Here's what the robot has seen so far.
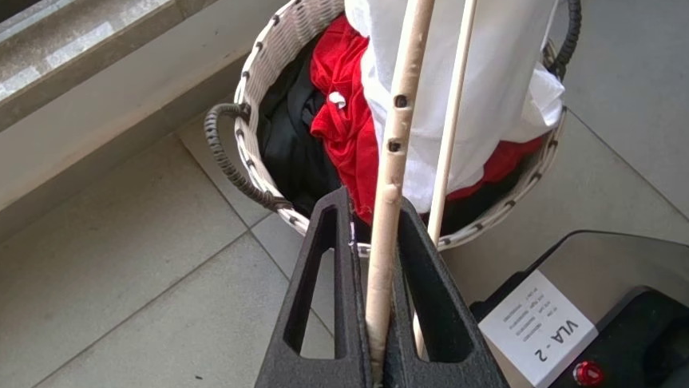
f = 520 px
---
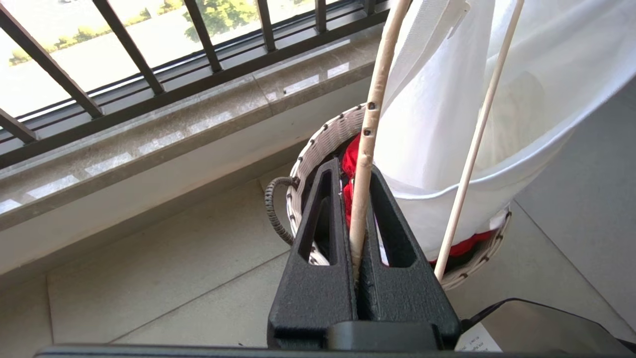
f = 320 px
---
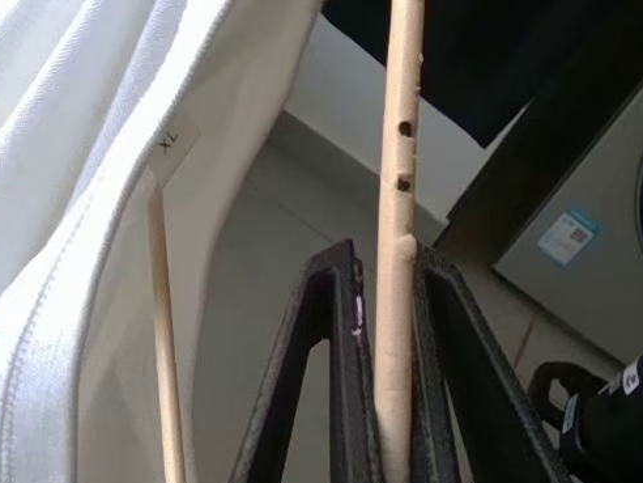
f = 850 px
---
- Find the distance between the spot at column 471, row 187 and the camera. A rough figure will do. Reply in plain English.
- From the look of it, the spot at column 471, row 187 is 1.50 metres from the camera.
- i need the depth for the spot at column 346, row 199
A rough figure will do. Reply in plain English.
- The spot at column 346, row 199 sits 1.54 metres from the camera.
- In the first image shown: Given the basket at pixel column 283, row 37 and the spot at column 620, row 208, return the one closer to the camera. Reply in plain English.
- From the camera's viewpoint, the closer of the basket at pixel column 283, row 37 and the spot at column 620, row 208 is the basket at pixel column 283, row 37.
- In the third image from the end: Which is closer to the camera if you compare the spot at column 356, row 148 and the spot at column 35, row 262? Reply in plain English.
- Depth-wise, of the spot at column 356, row 148 and the spot at column 35, row 262, the nearer is the spot at column 356, row 148.
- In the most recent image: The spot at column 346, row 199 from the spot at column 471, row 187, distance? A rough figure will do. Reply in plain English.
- distance from the spot at column 346, row 199 to the spot at column 471, row 187 is roughly 0.22 metres
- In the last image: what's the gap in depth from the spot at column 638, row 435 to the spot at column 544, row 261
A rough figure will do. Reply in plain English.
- Depth-wise, the spot at column 544, row 261 exceeds the spot at column 638, row 435 by 0.94 metres.
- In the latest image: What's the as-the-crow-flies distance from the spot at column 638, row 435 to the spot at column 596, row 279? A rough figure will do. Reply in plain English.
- The spot at column 638, row 435 and the spot at column 596, row 279 sit about 0.96 metres from each other.
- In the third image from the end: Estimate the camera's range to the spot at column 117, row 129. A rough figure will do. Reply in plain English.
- Looking through the camera, the spot at column 117, row 129 is about 0.83 metres away.
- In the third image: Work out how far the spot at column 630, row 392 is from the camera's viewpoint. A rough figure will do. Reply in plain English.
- Along the camera's viewing axis, the spot at column 630, row 392 is 0.57 metres out.
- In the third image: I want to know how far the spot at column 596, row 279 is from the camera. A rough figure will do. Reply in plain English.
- The spot at column 596, row 279 has a depth from the camera of 1.49 metres.
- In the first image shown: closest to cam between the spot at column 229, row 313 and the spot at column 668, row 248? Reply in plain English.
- Measured from the camera, the closer of the spot at column 229, row 313 and the spot at column 668, row 248 is the spot at column 668, row 248.
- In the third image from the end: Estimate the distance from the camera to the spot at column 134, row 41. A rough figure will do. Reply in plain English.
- Measured from the camera, the spot at column 134, row 41 is 0.71 metres away.
